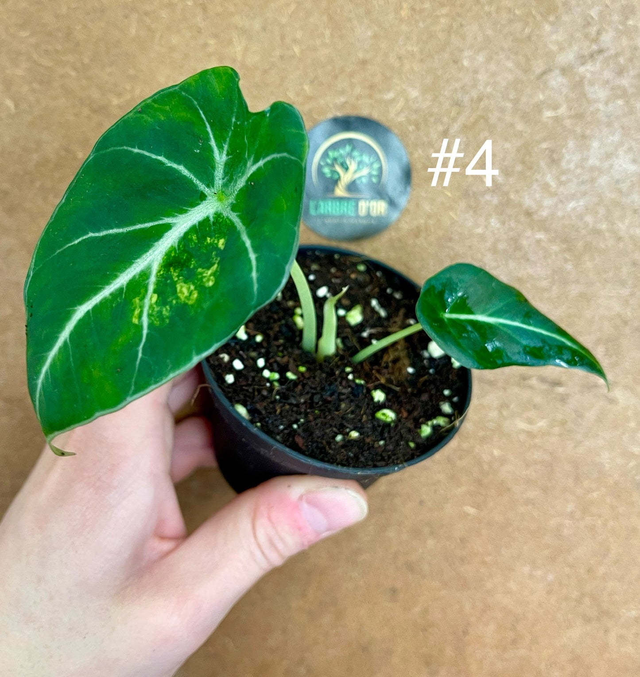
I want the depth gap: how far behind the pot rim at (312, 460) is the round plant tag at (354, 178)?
7.5 centimetres
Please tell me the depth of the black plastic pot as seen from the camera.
22.4 centimetres
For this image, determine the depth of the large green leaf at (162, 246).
17.2 centimetres
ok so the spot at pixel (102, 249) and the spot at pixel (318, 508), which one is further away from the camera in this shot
The spot at pixel (318, 508)
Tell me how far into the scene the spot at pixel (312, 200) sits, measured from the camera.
28.8 centimetres
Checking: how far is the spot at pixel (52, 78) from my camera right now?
28.1 centimetres
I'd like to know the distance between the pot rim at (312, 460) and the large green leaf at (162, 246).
7.6 centimetres
